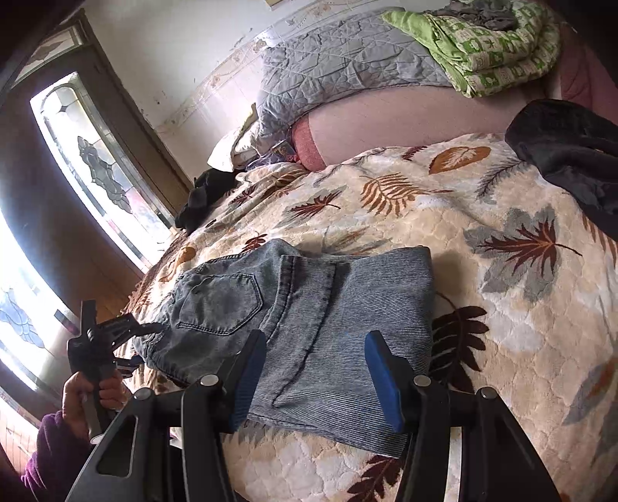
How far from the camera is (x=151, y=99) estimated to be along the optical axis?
0.874 metres

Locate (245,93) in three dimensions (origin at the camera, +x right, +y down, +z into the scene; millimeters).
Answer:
(-300, -790, 798)

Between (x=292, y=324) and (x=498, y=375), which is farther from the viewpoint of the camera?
(x=292, y=324)

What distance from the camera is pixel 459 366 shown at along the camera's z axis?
5.94 inches

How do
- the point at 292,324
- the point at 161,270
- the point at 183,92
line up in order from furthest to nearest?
the point at 183,92 → the point at 161,270 → the point at 292,324

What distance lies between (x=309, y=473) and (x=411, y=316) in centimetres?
15.3

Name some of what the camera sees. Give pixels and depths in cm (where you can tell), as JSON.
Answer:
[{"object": "dark wooden door", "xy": [128, 128]}, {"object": "plush cream blanket", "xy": [483, 348], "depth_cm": 14.9}, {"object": "folded green patterned cover", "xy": [487, 50]}, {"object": "grey quilted pillow", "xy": [340, 73], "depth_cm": 44.4}]

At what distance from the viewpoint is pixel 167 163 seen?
108.9 cm

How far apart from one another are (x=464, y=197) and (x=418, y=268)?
175 mm

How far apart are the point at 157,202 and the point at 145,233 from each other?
19.2 centimetres

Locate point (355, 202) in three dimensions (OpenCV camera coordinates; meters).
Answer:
(0.074, -0.123, 0.403)

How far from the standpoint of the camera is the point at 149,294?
567mm

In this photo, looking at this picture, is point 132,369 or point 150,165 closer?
point 132,369

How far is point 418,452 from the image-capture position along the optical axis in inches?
1.79

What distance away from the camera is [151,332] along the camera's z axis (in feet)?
1.000

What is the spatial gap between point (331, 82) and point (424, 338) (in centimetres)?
63.3

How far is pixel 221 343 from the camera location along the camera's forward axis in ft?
0.878

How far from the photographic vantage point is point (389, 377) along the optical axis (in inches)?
3.22
